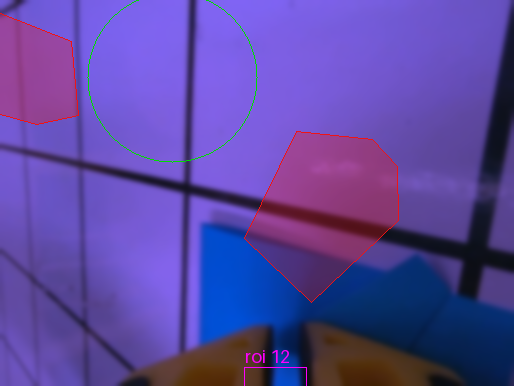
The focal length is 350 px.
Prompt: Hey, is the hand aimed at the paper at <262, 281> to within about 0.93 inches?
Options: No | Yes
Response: Yes

